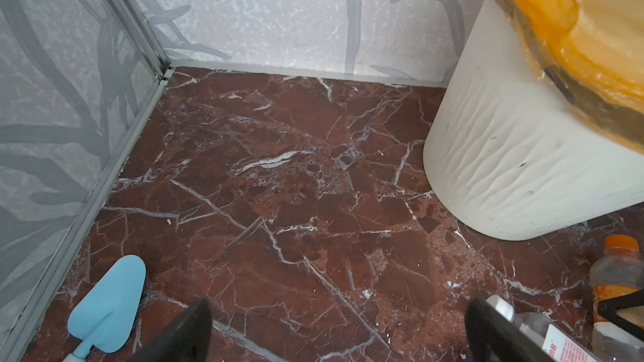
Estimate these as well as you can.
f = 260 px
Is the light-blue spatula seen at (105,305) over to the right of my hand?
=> no
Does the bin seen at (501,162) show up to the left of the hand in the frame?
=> no
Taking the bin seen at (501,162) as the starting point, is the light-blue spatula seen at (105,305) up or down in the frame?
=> down
